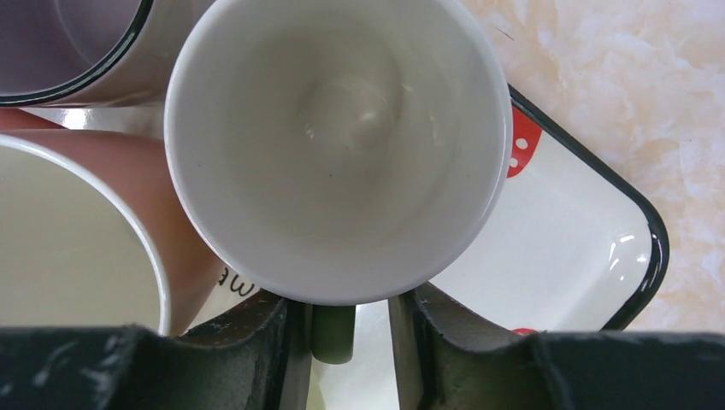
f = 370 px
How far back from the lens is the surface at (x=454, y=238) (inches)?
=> 3.7 in
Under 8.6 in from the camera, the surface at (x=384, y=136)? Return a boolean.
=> true
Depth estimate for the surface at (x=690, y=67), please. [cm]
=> 18.8 cm
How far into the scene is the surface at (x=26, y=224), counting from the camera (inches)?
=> 5.0 in
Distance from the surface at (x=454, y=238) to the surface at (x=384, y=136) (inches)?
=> 2.2 in
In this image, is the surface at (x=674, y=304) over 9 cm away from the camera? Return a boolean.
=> true
